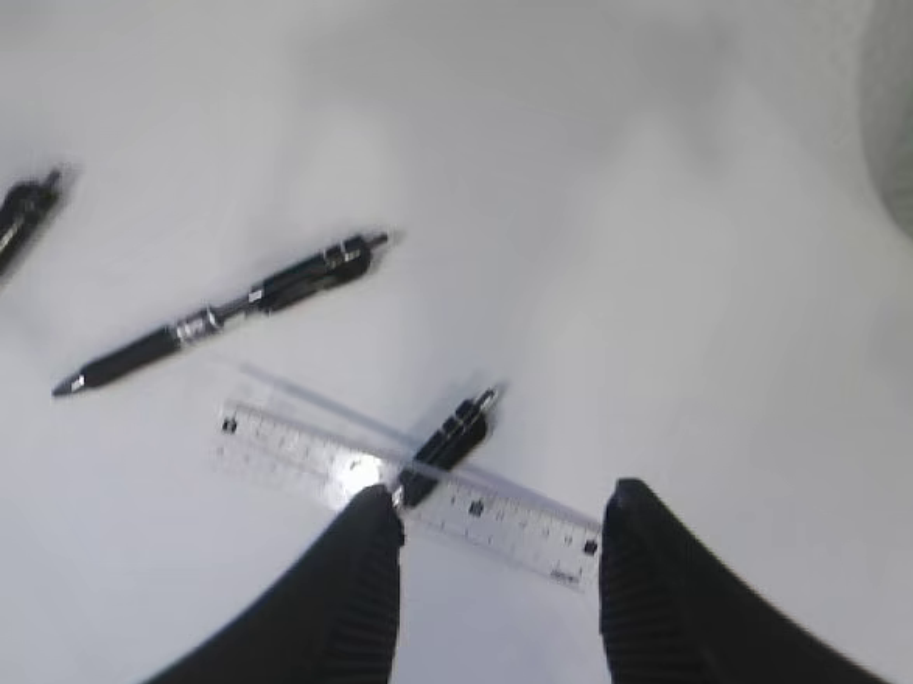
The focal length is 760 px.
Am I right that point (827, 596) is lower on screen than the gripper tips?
Yes.

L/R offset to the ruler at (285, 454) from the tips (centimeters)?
Maybe 7.8 cm to the left.

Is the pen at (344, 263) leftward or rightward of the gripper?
Left!

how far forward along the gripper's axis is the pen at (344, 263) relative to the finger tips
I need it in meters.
Around 0.184 m forward.

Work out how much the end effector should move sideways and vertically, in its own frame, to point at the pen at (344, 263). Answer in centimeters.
It's 5.4 cm to the left and 2.1 cm down in the gripper's frame.

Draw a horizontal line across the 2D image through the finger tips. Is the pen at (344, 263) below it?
No.

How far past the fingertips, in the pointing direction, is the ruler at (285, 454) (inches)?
6.0 in ahead.

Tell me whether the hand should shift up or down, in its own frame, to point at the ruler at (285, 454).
You'd move down.

